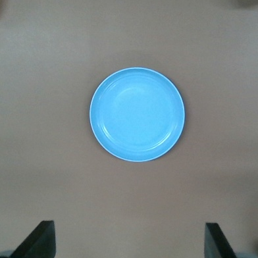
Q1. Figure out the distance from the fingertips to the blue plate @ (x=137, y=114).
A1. 401 mm.

